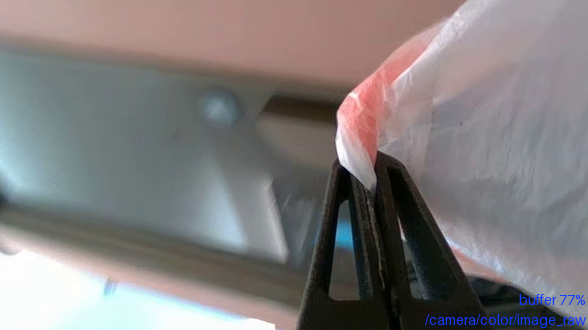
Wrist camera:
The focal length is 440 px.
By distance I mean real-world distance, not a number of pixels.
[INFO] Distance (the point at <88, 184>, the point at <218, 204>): 33.3 centimetres
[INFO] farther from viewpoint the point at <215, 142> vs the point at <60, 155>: The point at <60, 155>
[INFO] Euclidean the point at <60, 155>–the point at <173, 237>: 30.4 centimetres
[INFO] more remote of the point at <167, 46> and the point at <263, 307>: The point at <263, 307>
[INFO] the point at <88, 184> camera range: 101.2 centimetres
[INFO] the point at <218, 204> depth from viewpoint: 89.0 centimetres
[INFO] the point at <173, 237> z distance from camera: 107.8 centimetres
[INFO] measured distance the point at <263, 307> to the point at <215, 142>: 47.6 centimetres
